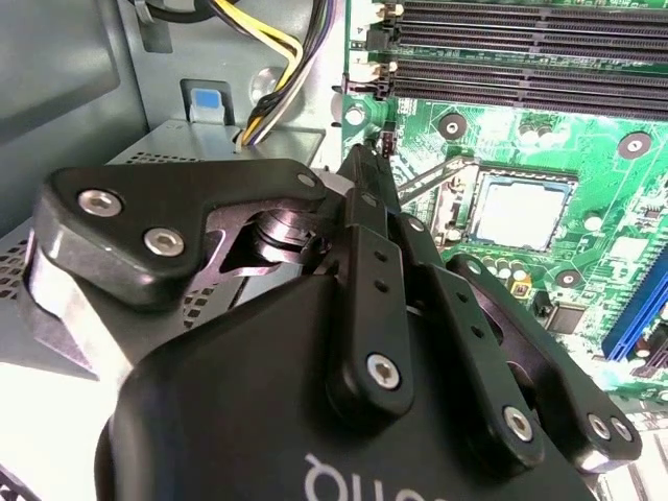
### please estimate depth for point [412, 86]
Its depth is about 17.1 centimeters.

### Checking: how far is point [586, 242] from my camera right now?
About 20.4 centimeters from the camera.

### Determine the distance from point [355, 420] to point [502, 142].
Looks like 15.7 centimeters.

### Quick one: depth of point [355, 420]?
The camera is 6.4 centimeters from point [355, 420].

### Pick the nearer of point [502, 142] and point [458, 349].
point [458, 349]

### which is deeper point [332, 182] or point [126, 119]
Point [126, 119] is further.

